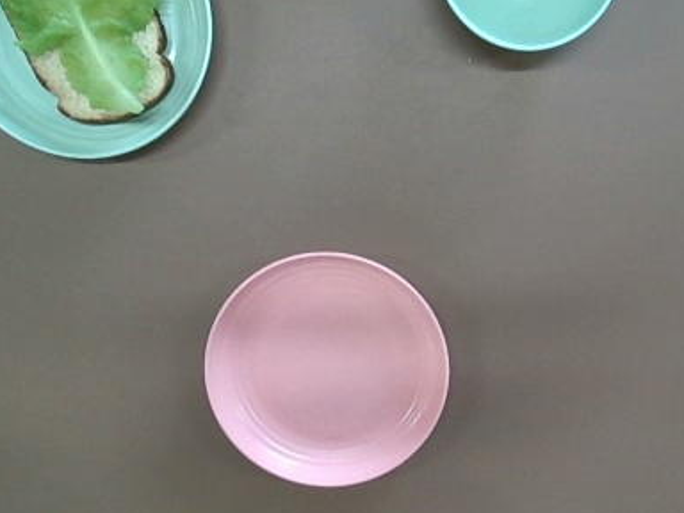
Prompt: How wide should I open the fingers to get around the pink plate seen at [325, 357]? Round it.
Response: 20 cm

